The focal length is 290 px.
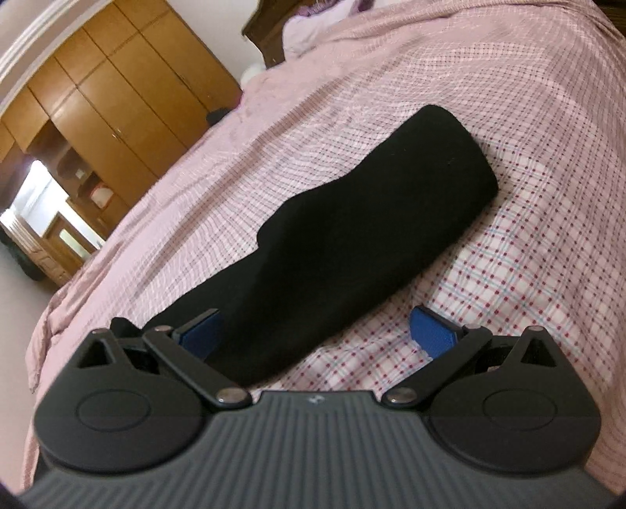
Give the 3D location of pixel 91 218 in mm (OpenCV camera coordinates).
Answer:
(-2464, -270, 2539)

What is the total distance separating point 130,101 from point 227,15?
124.4cm

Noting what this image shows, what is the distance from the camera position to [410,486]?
1.31 inches

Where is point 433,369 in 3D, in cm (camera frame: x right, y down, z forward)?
(3.0, 3.2, 6.6)

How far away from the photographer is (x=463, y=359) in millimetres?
69

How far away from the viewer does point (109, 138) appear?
216.7cm

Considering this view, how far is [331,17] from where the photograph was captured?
903 millimetres

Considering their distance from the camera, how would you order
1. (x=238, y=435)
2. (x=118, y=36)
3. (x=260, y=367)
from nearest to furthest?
(x=238, y=435), (x=260, y=367), (x=118, y=36)

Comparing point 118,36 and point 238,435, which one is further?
point 118,36

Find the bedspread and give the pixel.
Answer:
(527, 117)

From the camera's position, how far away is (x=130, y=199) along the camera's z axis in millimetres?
2429

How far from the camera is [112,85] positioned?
79.76 inches

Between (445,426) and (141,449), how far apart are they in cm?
5.7

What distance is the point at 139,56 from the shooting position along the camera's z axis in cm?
206.7

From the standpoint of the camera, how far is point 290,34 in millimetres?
1203

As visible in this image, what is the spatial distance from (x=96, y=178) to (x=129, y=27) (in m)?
1.629

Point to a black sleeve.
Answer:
(372, 219)

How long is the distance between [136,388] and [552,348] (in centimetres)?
11.4

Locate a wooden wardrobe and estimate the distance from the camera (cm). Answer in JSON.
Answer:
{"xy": [117, 90], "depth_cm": 206.6}

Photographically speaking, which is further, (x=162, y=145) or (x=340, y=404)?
(x=162, y=145)
